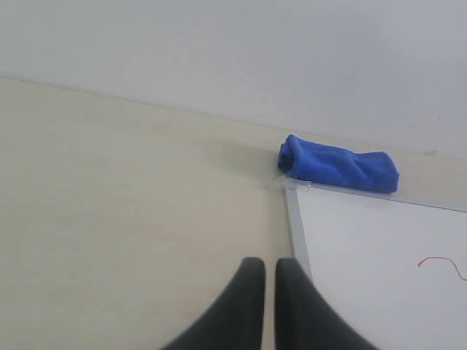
Give the true size of the cloth along its longest axis.
a) 44.5 centimetres
b) 9.4 centimetres
c) 26.5 centimetres
d) 15.7 centimetres
=> d
